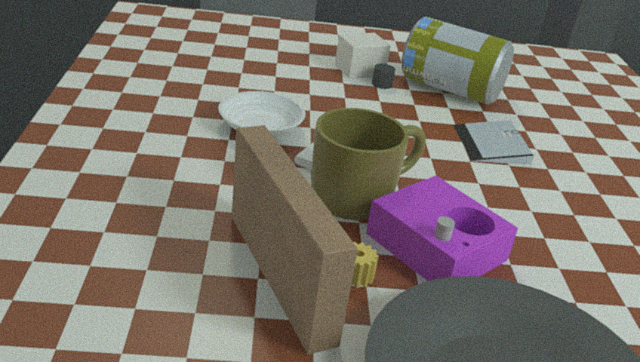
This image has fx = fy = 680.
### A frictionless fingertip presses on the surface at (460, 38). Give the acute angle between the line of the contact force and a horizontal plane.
about 61 deg

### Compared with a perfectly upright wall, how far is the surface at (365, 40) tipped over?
about 90 deg

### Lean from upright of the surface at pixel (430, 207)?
about 90 deg

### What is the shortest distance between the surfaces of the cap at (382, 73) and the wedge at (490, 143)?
about 9.8cm

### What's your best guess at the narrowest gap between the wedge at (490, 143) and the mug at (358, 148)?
about 8.3cm

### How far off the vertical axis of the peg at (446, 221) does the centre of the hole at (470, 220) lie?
about 3.5cm

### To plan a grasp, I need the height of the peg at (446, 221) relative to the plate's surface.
about 1.3cm

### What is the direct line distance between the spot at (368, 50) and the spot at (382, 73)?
about 3.5cm

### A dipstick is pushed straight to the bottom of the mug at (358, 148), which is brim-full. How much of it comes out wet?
about 6.3cm

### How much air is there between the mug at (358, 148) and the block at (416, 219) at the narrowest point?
about 0.8cm

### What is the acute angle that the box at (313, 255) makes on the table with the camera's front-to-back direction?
about 29 deg

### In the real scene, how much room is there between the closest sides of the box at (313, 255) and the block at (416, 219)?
about 7.4cm

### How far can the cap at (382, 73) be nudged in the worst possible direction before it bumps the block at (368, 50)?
about 1.0cm

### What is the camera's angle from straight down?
about 58 deg

